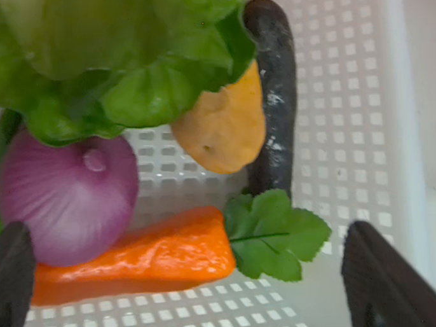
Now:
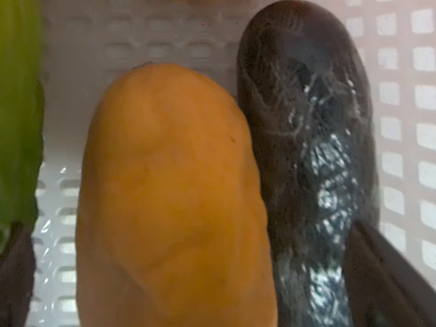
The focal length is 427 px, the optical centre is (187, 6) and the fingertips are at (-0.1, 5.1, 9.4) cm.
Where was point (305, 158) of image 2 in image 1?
[272, 59]
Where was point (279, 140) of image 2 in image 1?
[261, 52]
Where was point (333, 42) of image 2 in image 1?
[280, 15]
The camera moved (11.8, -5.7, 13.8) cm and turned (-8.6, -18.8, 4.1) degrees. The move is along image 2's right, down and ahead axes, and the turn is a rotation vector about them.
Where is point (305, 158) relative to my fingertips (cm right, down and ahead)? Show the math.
Same point in image 1: (272, 59)
Lens distortion: small
With the camera's turn undone = (272, 59) rotated by (8.6, 18.8, -4.1) degrees = (435, -16)
Disparity in y = -16 - 158 = -174 px
Pixels from centre = -16 - 6 = -22 px
Depth = (focal length * move down - pixels from centre * move ahead) / disparity = (427 * (-5.7) - (-22) * 13.8) / (-174) = (-2433.9 - (-303.6)) / (-174) = -2130.3 / (-174) = 12.2 cm
Right of the camera: about 3.4 cm
Down from the camera: about 4.1 cm
Offset = (right, down, depth) - fingertips = (3.4, 4.1, 12.2) - (-0.1, 5.1, 9.4) = (3.5, -1.0, 2.8) cm
If I closed now, would that point be between the fingertips? no
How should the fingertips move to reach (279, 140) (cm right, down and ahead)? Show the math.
Same point in image 1: (261, 52)
Lens distortion: small
With the camera's turn undone = (261, 52) rotated by (8.6, 18.8, -4.1) degrees = (421, -23)
Disparity in y = -23 - 140 = -163 px
Pixels from centre = -23 - 6 = -29 px
Depth = (focal length * move down - pixels from centre * move ahead) / disparity = (427 * (-5.7) - (-29) * 13.8) / (-163) = (-2433.9 - (-400.2)) / (-163) = -2033.7 / (-163) = 12.5 cm
Right of the camera: about 2.7 cm
Down from the camera: about 3.7 cm
Offset = (right, down, depth) - fingertips = (2.7, 3.7, 12.5) - (-0.1, 5.1, 9.4) = (2.8, -1.4, 3.1) cm
If I closed now, would that point be between the fingertips? no
